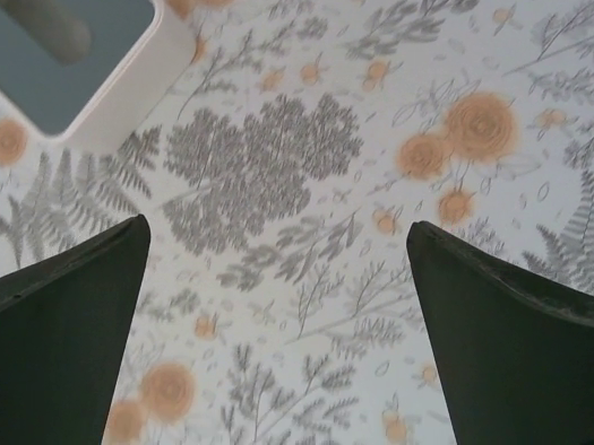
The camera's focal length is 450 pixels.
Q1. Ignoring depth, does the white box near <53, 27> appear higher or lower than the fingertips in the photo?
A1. higher

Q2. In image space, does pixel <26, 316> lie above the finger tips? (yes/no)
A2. no

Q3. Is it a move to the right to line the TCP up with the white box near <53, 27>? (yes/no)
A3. no

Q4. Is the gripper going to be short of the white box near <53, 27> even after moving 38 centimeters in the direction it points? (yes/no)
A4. no

